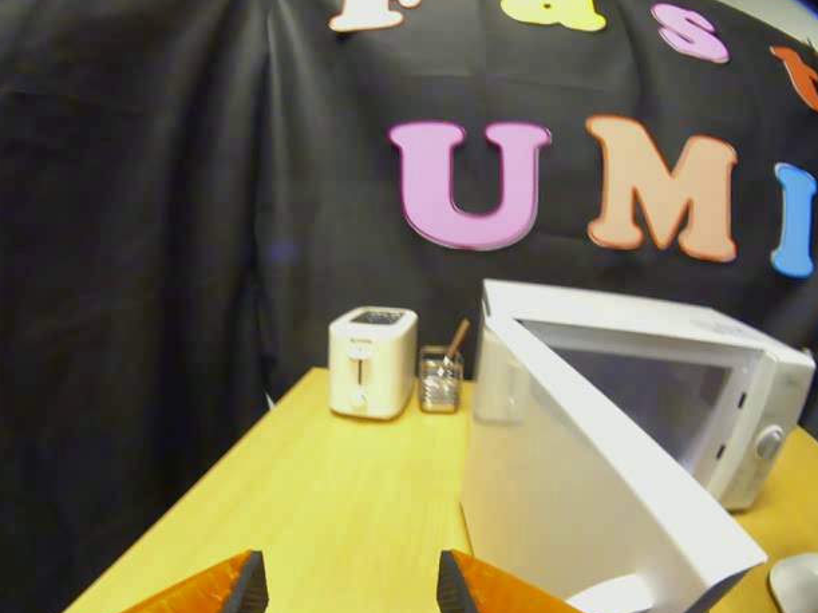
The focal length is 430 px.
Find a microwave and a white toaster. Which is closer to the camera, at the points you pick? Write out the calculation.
Microwave: at (616, 494), depth ≈ 15.3 cm
White toaster: at (372, 333), depth ≈ 60.8 cm
Compare the depths: 15.3 < 60.8
Answer: microwave
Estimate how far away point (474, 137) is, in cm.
67.5
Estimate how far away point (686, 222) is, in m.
0.589
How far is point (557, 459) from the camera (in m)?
0.218
